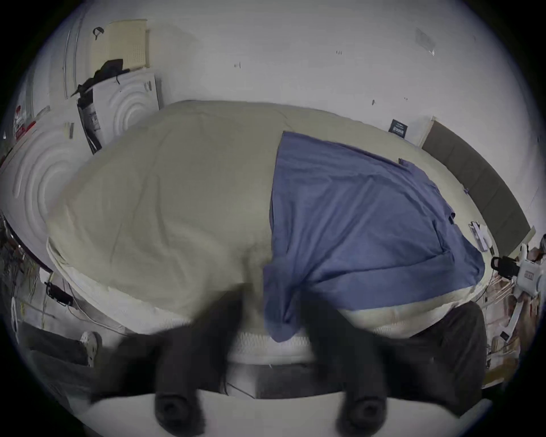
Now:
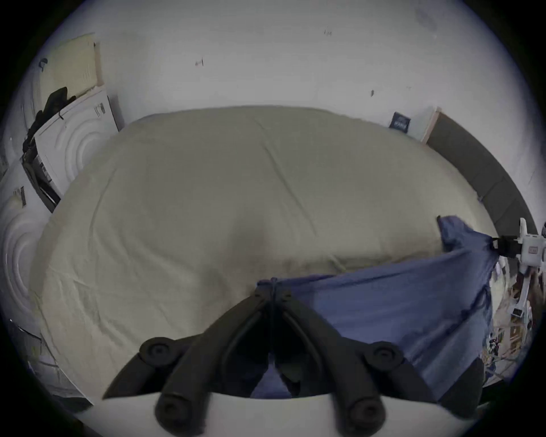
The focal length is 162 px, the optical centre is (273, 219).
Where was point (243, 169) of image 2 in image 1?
[274, 131]
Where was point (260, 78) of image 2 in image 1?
[284, 82]
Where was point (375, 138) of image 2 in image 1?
[369, 134]
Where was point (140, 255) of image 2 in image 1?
[208, 155]
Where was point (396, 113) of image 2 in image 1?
[394, 120]
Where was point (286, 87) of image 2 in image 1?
[303, 92]
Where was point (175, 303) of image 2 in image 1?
[233, 172]
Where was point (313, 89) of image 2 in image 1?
[324, 95]
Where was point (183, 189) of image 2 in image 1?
[237, 134]
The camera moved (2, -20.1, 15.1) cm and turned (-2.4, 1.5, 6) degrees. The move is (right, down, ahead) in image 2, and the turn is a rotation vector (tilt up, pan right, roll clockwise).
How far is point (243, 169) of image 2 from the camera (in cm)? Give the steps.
In image 1: (274, 131)
Lens distortion: too large to triangulate
Depth by eye ≈ 30.8 cm
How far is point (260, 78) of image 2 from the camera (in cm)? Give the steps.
In image 1: (284, 82)
Lens distortion: too large to triangulate
Depth by eye ≈ 61.6 cm
